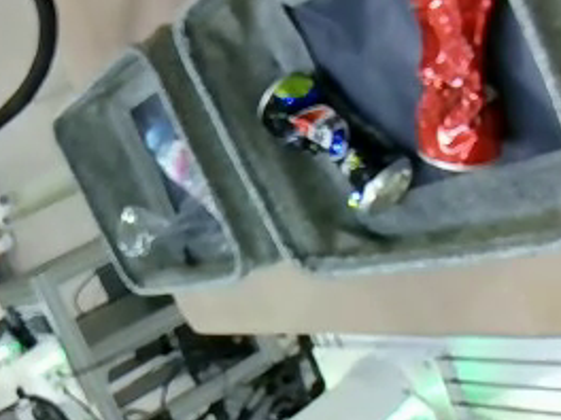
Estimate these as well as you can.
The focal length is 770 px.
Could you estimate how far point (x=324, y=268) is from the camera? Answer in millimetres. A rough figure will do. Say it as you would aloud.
Five hundred fifty-nine millimetres.

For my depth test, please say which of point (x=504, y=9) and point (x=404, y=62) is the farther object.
Point (x=404, y=62).

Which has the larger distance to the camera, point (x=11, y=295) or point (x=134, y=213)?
Point (x=11, y=295).

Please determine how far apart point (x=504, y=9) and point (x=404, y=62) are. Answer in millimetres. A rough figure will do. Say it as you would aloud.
Ninety-seven millimetres.

